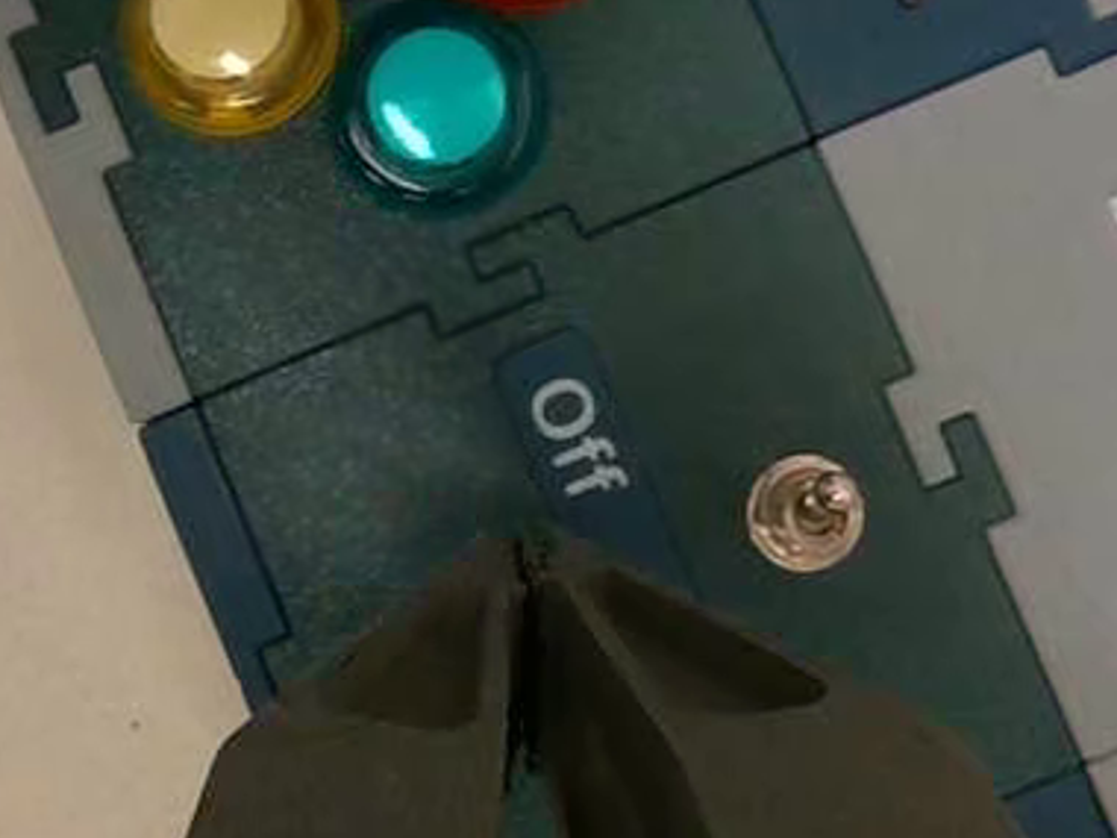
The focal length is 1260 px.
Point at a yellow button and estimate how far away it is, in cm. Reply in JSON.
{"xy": [230, 4], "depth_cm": 17.8}
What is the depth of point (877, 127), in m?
0.183
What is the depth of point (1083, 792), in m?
0.179
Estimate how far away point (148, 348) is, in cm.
18.5
